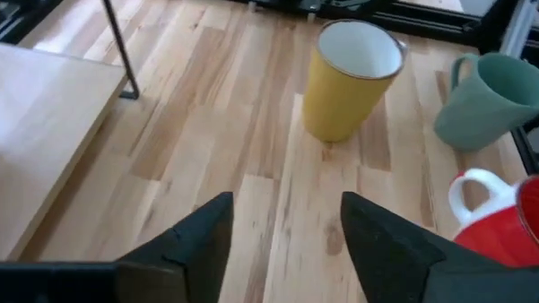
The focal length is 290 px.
**With x growing to the right, is centre_x minus the round red ceramic mug at (x=505, y=229)'s x less than zero?**
Yes.

**Which border of the frame, left or right, lies furthest from the white handle at (x=479, y=175)?**
Left.

